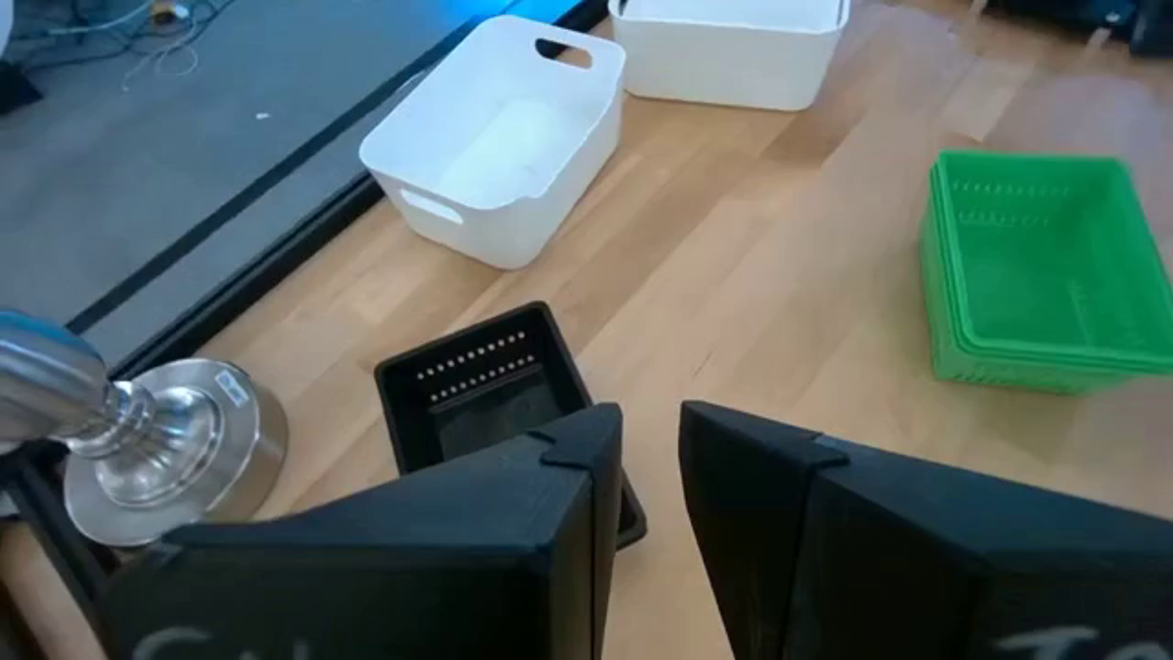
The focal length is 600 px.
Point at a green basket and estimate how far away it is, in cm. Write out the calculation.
Position in the image: (1049, 299)
Edges: (1047, 156), (1047, 389)
Apparent size = 389 - 156 = 233 px
Physical size ≈ 15.8 cm
Distance from the camera = focal length · physical size / apparent size = 600 · 15.8 / 233 = 40.7 cm
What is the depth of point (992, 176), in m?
0.408
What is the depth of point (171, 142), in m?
1.810
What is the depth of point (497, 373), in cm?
40.8
